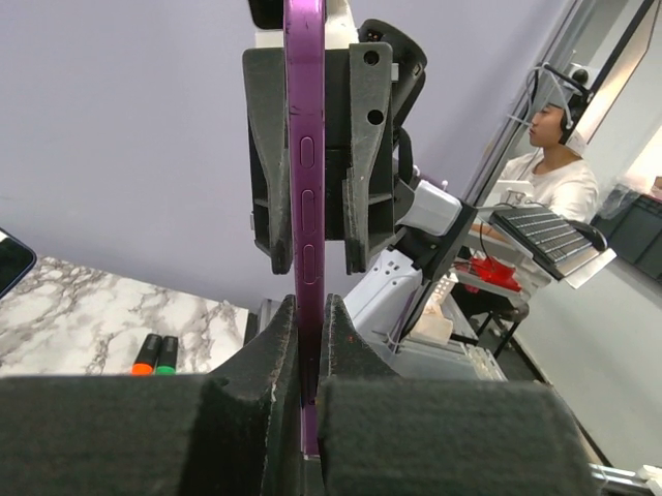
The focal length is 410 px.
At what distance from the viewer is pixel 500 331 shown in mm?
2438

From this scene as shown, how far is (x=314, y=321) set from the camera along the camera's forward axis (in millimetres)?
116

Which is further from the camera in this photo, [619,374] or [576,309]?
[576,309]

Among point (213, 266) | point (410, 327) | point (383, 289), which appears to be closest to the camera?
point (383, 289)

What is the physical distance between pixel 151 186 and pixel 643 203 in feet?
8.677

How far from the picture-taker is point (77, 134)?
0.659 meters

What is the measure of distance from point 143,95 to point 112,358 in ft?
1.345

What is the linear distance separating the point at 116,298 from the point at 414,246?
0.515 meters

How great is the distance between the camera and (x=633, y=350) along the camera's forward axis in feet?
7.122

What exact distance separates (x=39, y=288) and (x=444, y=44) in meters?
0.755

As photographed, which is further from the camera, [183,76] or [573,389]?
[573,389]

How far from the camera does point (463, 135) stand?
2.290 feet

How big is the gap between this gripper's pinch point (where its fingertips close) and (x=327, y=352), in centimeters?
5.8

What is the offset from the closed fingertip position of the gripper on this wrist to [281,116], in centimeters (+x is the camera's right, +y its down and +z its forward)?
(-1.8, -8.4, 4.4)

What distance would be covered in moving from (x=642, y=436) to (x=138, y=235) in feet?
8.200

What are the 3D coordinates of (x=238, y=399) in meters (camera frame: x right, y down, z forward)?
(-0.010, 0.015, 0.042)

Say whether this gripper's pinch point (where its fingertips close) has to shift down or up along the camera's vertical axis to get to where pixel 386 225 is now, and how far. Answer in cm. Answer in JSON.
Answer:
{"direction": "up", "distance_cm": 3.4}

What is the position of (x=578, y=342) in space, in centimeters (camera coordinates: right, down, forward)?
(150.4, 55.1, 247.1)

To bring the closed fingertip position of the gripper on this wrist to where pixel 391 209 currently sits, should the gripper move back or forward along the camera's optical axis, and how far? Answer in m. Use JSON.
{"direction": "forward", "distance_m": 0.073}

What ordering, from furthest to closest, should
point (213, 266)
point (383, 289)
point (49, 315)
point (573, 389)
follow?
point (573, 389)
point (213, 266)
point (49, 315)
point (383, 289)

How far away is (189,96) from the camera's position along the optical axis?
649 mm

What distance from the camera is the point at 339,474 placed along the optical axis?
29 mm

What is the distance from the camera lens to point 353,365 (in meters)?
0.083

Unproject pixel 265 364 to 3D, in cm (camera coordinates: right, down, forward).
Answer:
(-1.4, 2.3, 8.4)

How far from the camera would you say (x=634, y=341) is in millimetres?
2176

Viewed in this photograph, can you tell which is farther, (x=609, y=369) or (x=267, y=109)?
(x=609, y=369)

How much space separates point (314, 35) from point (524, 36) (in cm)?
69.0
